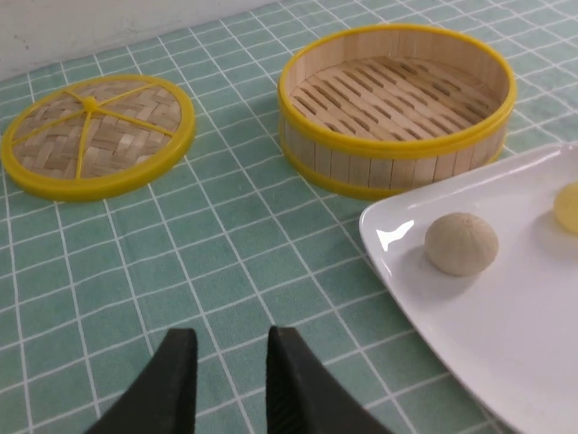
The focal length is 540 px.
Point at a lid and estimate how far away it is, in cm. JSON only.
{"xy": [100, 137], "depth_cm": 60.0}
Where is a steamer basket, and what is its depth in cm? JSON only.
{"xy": [397, 91], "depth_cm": 58.5}
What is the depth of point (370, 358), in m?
0.405
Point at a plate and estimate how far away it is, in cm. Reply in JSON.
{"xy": [501, 321], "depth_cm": 40.9}
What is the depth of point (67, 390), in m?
0.417
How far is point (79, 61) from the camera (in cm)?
80.4
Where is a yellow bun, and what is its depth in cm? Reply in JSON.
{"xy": [574, 198], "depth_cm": 43.9}
